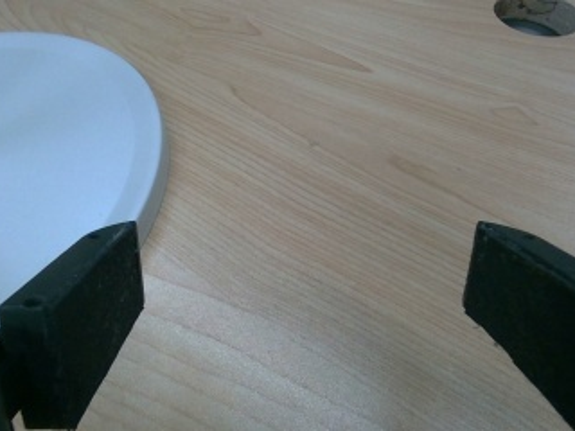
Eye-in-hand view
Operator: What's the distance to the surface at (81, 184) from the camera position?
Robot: 6.1 inches
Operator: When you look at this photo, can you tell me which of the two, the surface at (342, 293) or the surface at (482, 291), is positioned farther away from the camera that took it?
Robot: the surface at (342, 293)
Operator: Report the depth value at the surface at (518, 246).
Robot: 3.2 inches
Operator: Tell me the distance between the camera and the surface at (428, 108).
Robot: 7.5 inches
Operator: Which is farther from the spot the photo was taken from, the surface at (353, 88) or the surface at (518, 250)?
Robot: the surface at (353, 88)
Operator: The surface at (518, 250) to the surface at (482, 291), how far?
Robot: 0.6 inches
